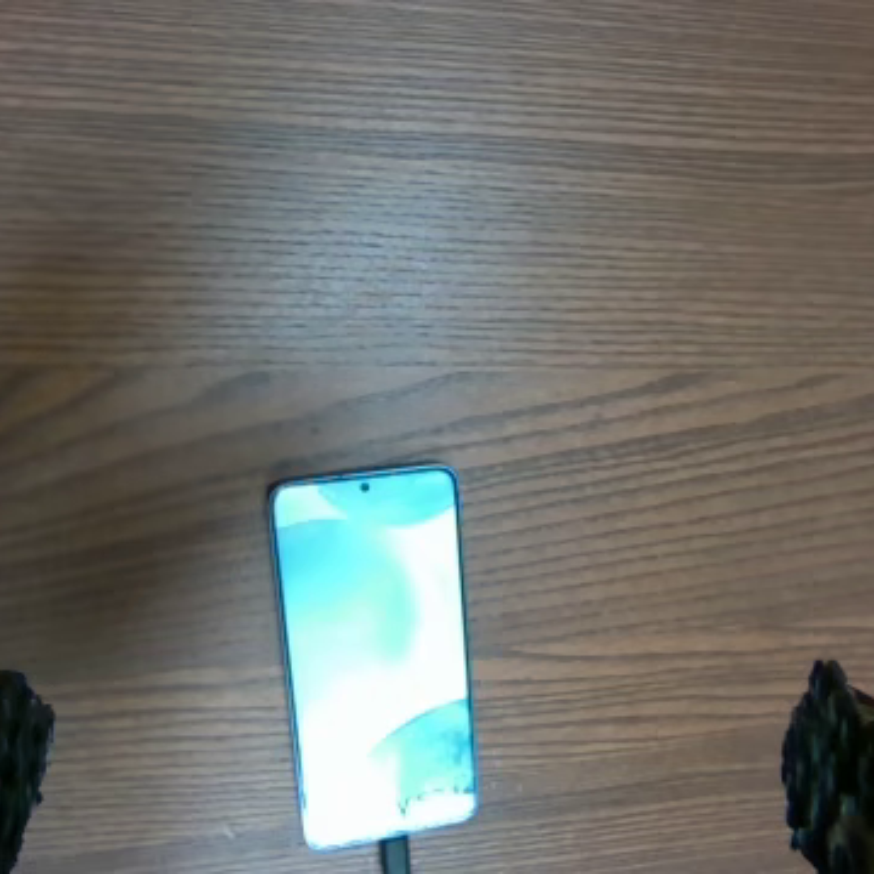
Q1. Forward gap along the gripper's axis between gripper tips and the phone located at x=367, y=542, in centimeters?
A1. 19 cm

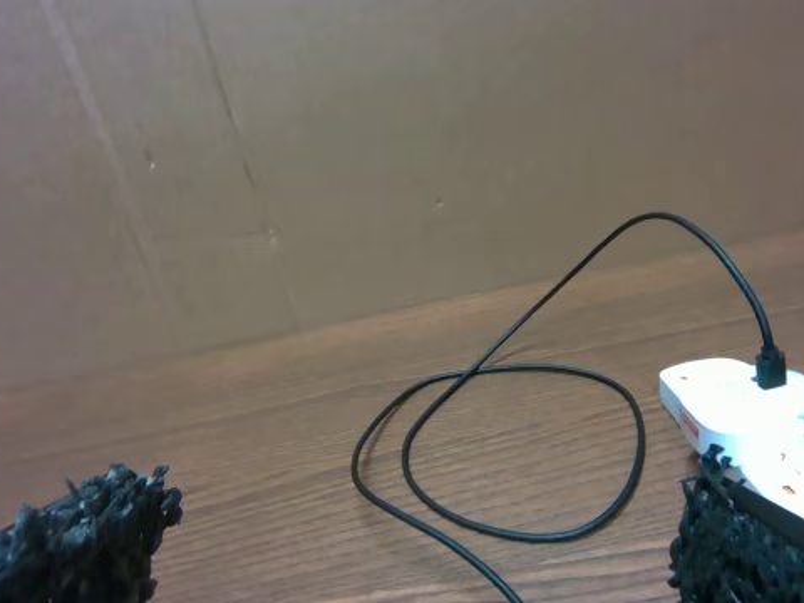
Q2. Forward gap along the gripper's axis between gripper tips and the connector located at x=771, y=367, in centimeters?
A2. 18 cm

